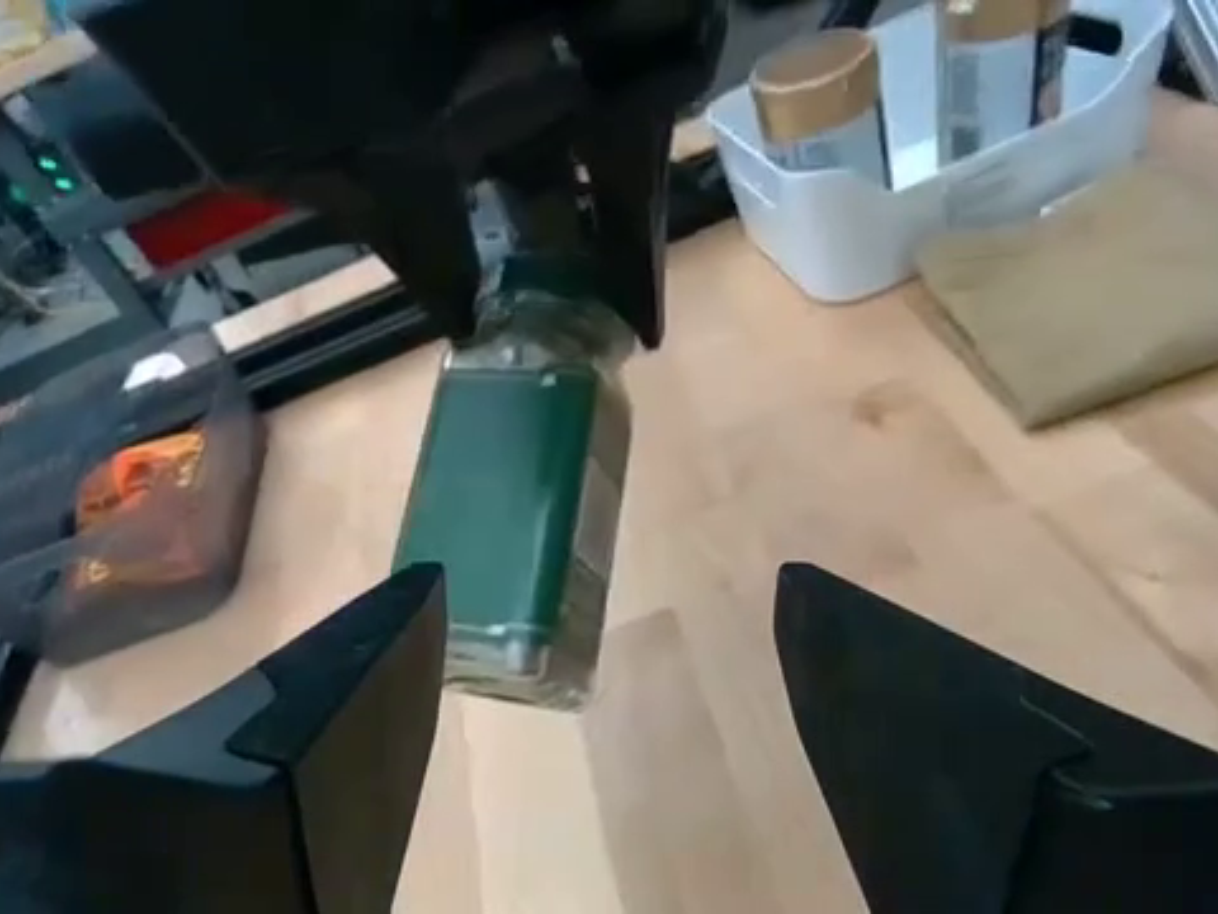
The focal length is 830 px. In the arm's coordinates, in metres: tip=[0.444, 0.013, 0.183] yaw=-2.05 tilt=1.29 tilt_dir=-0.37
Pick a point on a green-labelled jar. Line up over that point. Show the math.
Green-labelled jar: pixel (513, 519)
Where the gripper would land: below the picture
Offset right in the picture ≈ -0.029 m
Offset up in the picture ≈ 0.062 m
Picture right, in the arm's axes = (cos(yaw), sin(yaw)) = (cos(-2.05), sin(-2.05)) = (-0.461, -0.887)
Picture up, in the arm's axes = (-sin(yaw), cos(yaw)) = (0.887, -0.461)
Move = offset right * picture right + offset up * picture up = -0.029 * (-0.461, -0.887) + 0.062 * (0.887, -0.461) = (0.068, -0.003) m
New position = tip + move = (0.444, 0.013) + (0.068, -0.003) = (0.512, 0.010) m
Distance to move = sqrt(0.068^2 + (-0.003)^2) = 0.068 m
Already lined up (within 0.02 m)? 0.068 >= 0.02, so no
